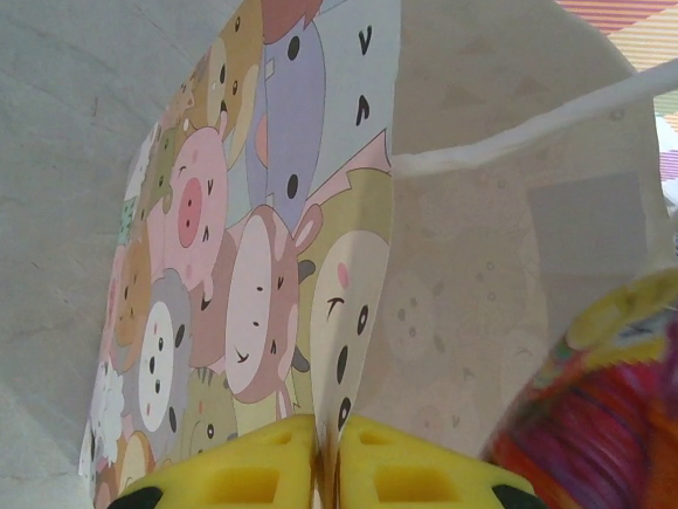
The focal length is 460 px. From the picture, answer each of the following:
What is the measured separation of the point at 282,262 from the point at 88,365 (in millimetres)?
241

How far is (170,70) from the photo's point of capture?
0.33 meters

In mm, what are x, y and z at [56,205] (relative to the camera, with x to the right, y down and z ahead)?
(-177, -31, 280)

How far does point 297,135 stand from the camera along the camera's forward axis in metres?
0.11

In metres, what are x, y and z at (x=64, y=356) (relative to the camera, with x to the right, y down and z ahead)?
(-0.172, 0.064, 0.278)

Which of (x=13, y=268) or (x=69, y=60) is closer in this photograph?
(x=13, y=268)

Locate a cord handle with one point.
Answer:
(539, 129)

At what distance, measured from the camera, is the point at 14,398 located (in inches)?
10.28

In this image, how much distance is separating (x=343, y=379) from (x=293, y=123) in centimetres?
6.0

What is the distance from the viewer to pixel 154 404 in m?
0.17

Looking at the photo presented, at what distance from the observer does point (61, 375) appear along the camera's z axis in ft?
0.91

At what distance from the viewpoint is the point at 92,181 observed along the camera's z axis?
29.3 centimetres

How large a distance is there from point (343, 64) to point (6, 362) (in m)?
0.28

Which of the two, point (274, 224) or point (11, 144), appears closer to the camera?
point (274, 224)

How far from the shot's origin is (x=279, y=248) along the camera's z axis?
0.11 meters

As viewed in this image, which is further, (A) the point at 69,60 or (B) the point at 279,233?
(A) the point at 69,60

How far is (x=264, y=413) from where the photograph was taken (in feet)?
0.35

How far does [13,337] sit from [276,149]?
24.4 cm
